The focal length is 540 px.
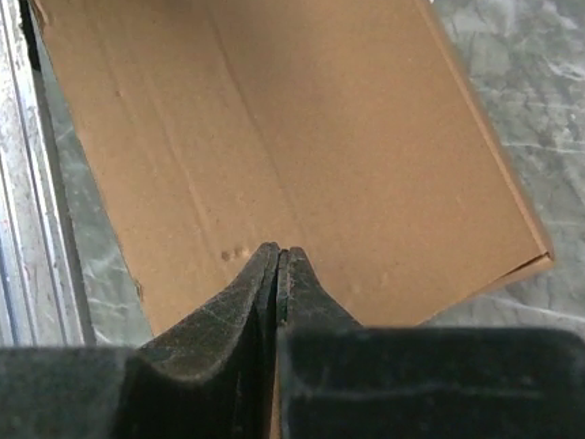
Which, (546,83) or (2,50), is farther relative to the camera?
(2,50)

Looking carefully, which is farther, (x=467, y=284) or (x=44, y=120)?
(x=44, y=120)

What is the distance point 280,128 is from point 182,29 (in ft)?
0.142

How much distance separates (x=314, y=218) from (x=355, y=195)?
1.8 cm

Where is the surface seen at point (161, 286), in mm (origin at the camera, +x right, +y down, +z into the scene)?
(-35, 18, 144)

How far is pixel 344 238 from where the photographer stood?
0.169 m

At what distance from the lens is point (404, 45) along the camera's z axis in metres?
0.199

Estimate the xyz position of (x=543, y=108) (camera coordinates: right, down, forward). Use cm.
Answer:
(11.5, -5.1, 24.0)

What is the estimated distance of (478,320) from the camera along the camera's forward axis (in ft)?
0.851

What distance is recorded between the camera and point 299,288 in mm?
105

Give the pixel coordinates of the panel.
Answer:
[306,86]

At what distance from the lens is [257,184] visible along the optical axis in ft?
0.527

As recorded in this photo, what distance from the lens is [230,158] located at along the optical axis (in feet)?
0.522

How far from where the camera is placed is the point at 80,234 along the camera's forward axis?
35.7 cm

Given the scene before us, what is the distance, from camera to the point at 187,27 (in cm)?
16.5

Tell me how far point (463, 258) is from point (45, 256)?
294 millimetres

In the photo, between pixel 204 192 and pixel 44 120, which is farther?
pixel 44 120

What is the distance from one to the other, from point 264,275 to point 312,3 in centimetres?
11.8
